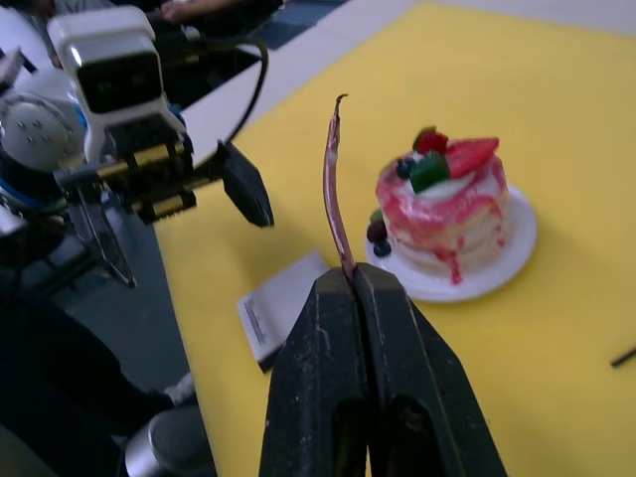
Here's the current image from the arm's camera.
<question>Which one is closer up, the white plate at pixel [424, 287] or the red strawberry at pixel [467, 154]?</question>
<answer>the red strawberry</answer>
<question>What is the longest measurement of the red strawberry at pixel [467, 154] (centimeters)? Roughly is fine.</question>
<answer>3 centimeters</answer>
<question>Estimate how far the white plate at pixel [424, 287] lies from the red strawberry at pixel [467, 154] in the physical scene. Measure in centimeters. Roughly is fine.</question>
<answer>9 centimeters</answer>
